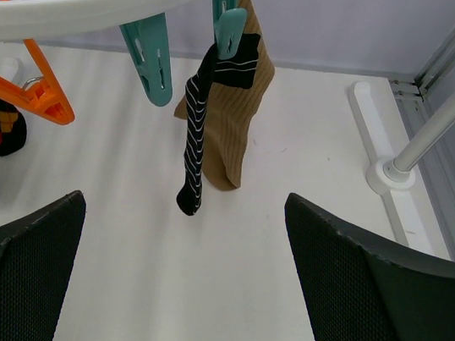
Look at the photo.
A curtain drawn across the picture starting from the right side would cover which first, the orange clip located at 45,100 or the black-white striped sock located at 199,85? Format: JSON
Answer: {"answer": "the black-white striped sock"}
If a torch held at the camera lights two identical objects, which ends up lit more weakly, the orange clip located at 45,100 or the tan sock located at 232,106? Format: JSON
Answer: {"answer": "the tan sock"}
After turning this image a quarter turn clockwise, is the tan sock located at 232,106 below or above the orange clip located at 45,100? Format: JSON
Answer: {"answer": "below"}
To make 'the tan sock located at 232,106 is ___ the camera than the orange clip located at 45,100' true, which would you put in the blank, closer to or farther from? Format: JSON
Answer: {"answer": "farther from"}
